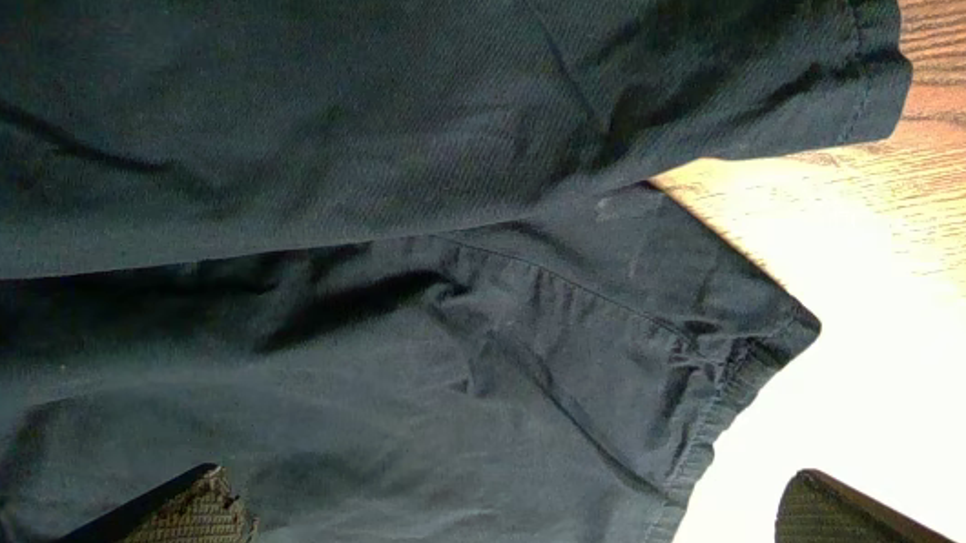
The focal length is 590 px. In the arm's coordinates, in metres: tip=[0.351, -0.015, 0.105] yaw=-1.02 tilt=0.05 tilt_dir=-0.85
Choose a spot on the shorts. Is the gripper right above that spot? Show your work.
Shorts: at (387, 230)
Spot straight below the gripper: (493, 252)
Gap right in the picture ≈ -0.028 m
Gap up in the picture ≈ 0.019 m
Picture right, in the arm's axes = (cos(yaw), sin(yaw)) = (cos(-1.02), sin(-1.02)) = (0.523, -0.852)
Picture up, in the arm's axes = (-sin(yaw), cos(yaw)) = (0.852, 0.523)
Move = gap right × picture right + gap up × picture up = -0.028 × (0.523, -0.852) + 0.019 × (0.852, 0.523) = (0.002, 0.034) m
Target = tip + move = (0.351, -0.015) + (0.002, 0.034) = (0.353, 0.019) m
Distance to move = √(0.002² + 0.034²) = 0.034 m
Lined up (within 0.02 m)? 0.034 ≥ 0.02, so no
